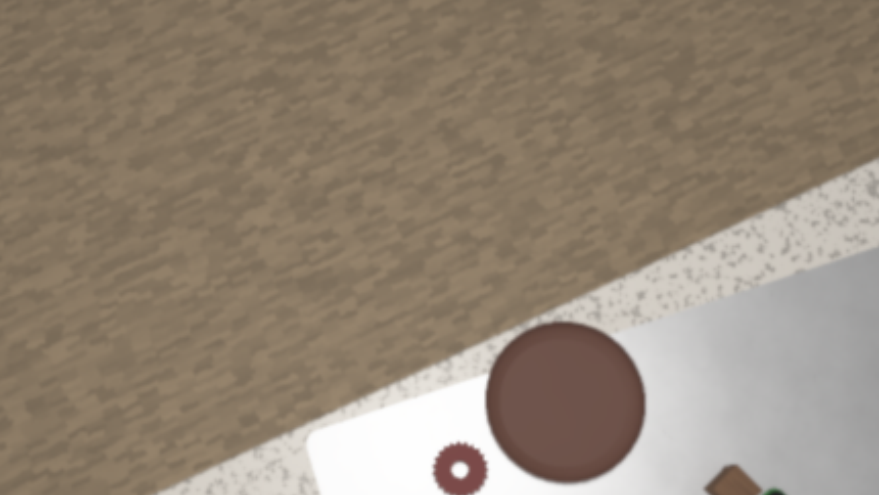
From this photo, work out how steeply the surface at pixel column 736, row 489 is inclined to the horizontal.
1°.
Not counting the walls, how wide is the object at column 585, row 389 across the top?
6 inches.
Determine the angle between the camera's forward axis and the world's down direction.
15°.
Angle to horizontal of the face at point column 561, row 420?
0°.
